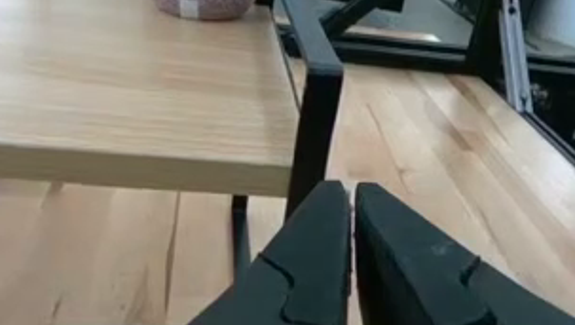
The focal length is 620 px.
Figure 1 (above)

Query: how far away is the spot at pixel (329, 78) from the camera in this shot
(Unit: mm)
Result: 175 mm.
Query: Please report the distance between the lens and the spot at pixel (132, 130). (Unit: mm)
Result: 197 mm.
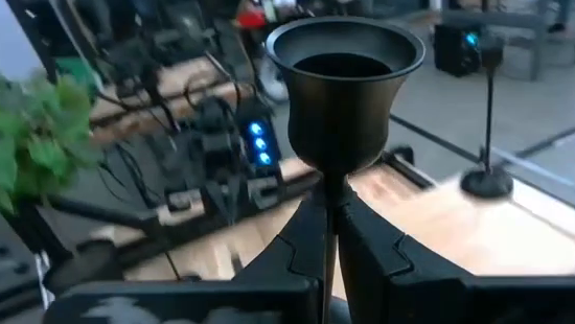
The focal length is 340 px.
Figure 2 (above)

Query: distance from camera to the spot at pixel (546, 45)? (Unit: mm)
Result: 3077 mm.
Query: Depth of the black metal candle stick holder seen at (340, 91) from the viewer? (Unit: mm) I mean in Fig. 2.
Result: 82 mm.
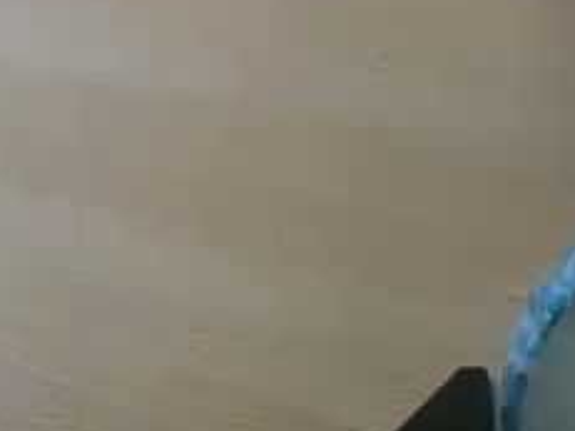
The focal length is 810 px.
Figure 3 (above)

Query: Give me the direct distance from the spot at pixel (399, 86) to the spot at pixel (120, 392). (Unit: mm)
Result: 85 mm.
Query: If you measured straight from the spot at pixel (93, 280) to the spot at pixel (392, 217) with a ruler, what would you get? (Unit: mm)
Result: 64 mm.
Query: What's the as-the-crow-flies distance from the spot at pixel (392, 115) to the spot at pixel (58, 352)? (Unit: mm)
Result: 85 mm.
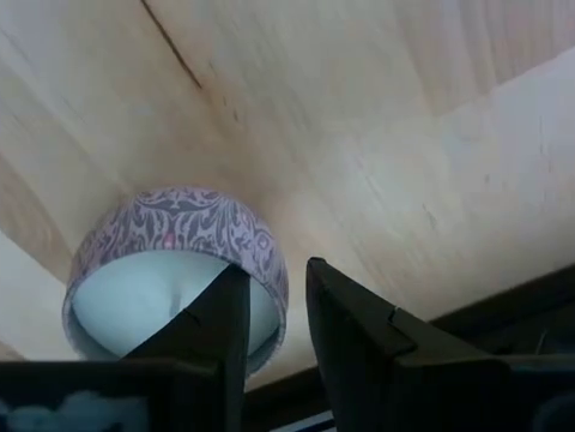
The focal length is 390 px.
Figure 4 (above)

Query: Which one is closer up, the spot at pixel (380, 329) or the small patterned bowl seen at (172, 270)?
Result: The spot at pixel (380, 329).
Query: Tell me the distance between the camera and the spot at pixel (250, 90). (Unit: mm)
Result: 106 mm.
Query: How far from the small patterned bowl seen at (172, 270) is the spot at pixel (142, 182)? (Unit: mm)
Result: 30 mm.
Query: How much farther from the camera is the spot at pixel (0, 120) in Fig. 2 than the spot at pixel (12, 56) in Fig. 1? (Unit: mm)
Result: 219 mm.
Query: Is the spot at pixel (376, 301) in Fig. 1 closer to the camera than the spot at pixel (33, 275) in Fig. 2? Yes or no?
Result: Yes.
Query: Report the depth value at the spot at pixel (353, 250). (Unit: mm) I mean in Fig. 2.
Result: 83 mm.
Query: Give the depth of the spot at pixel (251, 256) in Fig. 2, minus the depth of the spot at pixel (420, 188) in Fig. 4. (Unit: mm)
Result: 537 mm.
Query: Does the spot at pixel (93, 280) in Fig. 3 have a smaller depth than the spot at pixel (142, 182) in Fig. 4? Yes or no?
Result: No.
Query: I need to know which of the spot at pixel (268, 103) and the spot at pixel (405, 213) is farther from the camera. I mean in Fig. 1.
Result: The spot at pixel (268, 103).
